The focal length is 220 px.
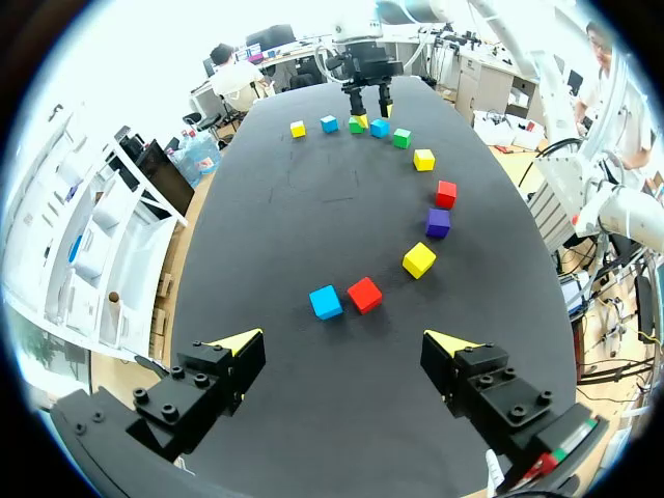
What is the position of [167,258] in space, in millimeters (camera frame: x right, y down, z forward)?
(-1414, 39, 1357)

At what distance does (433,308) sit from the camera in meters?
0.26

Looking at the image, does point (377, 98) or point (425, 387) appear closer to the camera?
point (425, 387)

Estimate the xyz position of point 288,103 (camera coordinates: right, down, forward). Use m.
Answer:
(-0.186, -0.528, 0.618)

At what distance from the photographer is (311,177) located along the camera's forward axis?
1.310ft

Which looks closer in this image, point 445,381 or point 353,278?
point 445,381

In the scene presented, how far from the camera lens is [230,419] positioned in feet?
0.70

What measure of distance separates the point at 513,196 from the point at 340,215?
0.34m

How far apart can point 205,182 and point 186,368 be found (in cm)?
221.2

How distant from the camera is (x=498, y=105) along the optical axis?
1313mm

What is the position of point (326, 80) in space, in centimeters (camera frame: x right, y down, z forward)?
(-17.2, -188.6, 182.1)

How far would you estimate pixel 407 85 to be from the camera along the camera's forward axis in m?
0.59

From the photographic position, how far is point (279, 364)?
0.25 m

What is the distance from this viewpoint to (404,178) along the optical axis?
368mm

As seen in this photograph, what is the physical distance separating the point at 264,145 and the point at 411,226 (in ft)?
1.40

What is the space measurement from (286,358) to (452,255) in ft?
0.88

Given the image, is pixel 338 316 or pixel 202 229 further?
pixel 202 229

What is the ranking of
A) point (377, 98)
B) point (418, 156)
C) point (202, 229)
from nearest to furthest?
point (418, 156), point (202, 229), point (377, 98)

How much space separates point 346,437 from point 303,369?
0.10 meters

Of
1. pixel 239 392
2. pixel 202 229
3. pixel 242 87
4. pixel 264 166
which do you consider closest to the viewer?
pixel 239 392

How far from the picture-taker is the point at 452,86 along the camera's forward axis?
1830mm

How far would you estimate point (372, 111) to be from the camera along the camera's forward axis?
506 mm

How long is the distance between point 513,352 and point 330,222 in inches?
13.36
